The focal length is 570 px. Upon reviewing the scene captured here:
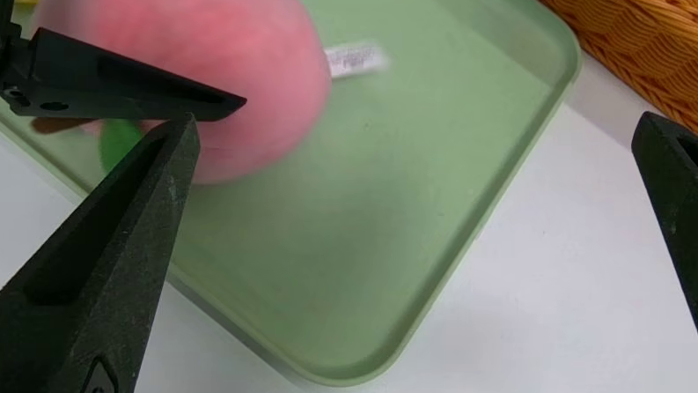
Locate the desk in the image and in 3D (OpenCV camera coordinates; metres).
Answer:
(546,329), at (0.101, 0.067, 0.293)

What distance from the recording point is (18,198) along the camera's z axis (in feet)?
0.87

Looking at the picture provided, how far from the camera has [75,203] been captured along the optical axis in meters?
0.27

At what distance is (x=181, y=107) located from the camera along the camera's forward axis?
0.618 feet

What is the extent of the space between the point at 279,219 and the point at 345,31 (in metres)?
0.12

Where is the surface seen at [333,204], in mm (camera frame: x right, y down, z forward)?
(-8, 4, 292)

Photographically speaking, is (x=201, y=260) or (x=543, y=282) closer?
(x=201, y=260)

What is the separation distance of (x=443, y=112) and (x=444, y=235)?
0.240ft

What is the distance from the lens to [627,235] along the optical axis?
0.32m

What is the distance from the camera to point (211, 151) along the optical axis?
0.22 m

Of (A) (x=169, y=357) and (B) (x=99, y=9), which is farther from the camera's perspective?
(A) (x=169, y=357)

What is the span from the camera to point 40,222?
264 millimetres

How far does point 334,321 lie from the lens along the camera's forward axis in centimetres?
27.3

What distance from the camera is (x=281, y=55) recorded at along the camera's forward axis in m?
0.22

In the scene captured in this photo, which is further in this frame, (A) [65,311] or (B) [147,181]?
(B) [147,181]

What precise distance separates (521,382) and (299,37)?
7.62 inches

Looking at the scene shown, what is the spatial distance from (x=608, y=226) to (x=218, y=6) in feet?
0.80

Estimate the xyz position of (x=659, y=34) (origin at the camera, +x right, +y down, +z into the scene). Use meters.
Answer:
(0.169, -0.088, 0.299)
